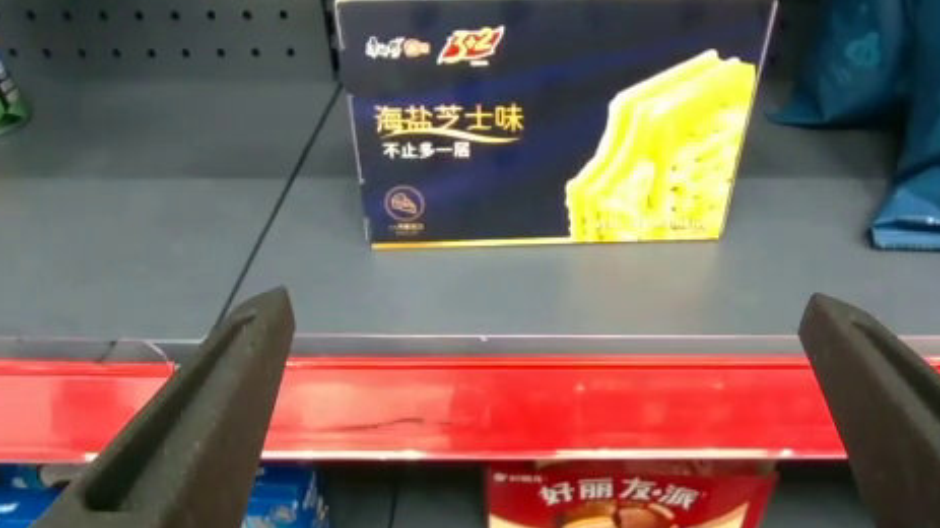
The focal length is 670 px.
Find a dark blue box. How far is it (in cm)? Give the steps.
Pixel: (557, 116)
Edge pixels: (352, 115), (752, 105)
Size in the image = √((752 − 352)² + (115 − 105)²) = 400 px
Real size ≈ 17.5 cm
Depth = focal length × real size ÷ size in the image = 670 × 17.5 ÷ 400 = 29.3 cm
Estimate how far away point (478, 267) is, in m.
0.30
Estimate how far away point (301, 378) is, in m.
0.25
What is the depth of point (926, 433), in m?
0.09
